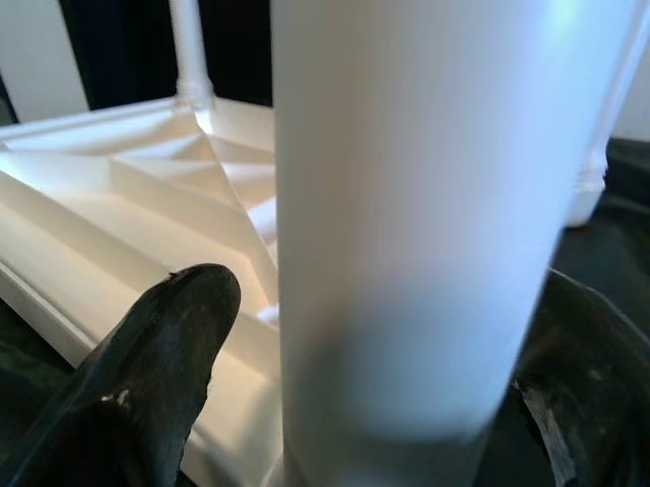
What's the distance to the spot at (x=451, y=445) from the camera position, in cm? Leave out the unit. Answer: 6.6
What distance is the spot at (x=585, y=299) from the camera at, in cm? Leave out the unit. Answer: 6.9
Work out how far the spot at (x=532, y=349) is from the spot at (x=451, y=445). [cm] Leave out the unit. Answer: 2.3
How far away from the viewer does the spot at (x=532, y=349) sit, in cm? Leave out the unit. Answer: 7.3
